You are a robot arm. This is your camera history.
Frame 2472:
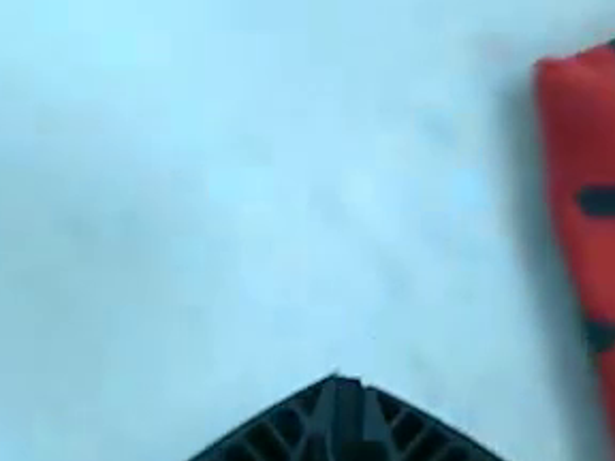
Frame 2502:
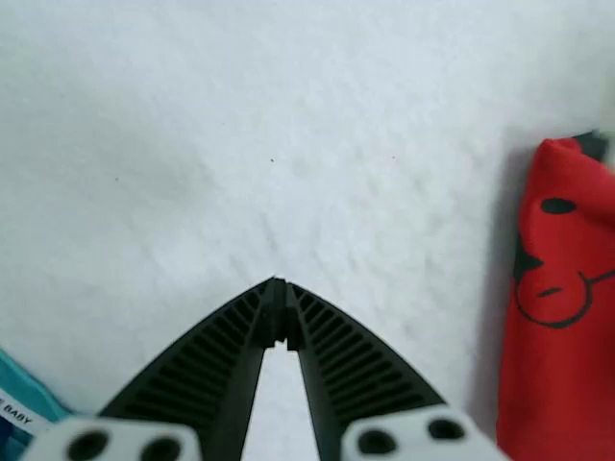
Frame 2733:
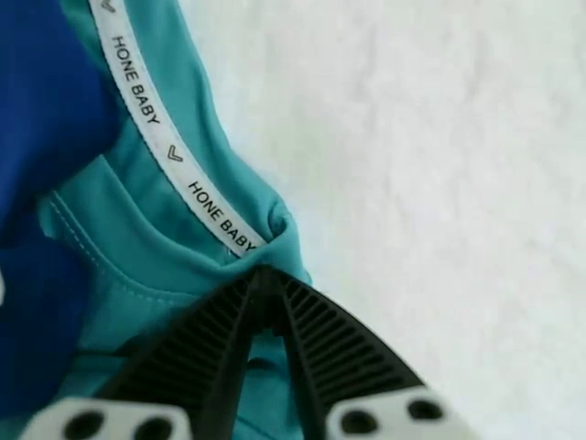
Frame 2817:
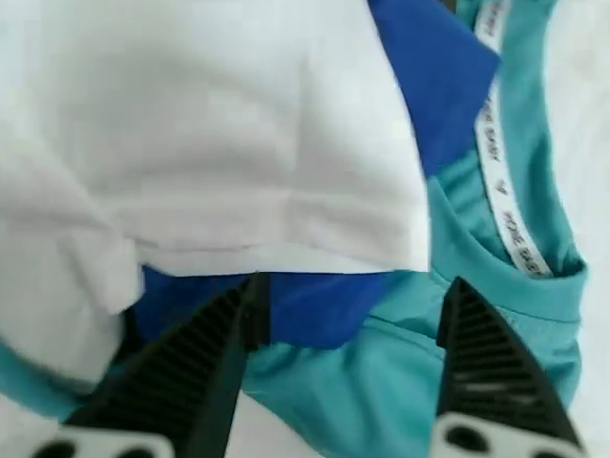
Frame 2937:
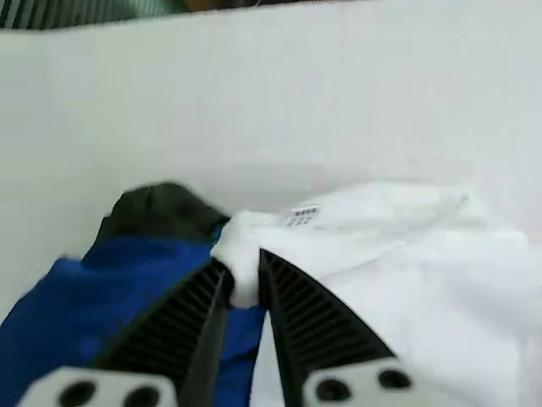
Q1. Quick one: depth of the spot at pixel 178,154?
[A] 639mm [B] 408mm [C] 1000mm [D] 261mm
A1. B

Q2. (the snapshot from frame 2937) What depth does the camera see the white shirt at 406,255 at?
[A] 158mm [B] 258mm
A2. B

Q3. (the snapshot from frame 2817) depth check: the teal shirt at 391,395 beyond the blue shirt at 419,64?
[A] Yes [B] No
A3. A

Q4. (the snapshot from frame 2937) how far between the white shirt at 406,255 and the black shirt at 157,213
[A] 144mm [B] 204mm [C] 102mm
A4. B

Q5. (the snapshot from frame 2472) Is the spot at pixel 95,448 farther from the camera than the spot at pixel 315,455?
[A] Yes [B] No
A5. A

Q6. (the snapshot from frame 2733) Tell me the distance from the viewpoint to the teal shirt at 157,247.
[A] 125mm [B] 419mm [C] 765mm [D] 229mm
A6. A

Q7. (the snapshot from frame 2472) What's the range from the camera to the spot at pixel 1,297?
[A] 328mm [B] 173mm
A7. B

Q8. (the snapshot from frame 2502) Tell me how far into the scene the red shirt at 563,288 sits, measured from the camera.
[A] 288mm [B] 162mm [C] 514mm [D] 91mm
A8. B

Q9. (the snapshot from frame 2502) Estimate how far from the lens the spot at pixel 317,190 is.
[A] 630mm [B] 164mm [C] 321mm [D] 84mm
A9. B

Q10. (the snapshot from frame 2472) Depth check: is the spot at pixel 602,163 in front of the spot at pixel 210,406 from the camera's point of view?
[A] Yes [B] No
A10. A

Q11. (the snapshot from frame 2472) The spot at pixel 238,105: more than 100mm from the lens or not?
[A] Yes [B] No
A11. A

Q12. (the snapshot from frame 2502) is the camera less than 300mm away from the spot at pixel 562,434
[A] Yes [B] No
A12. A

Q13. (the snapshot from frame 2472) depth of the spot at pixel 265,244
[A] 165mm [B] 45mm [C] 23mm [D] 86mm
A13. A

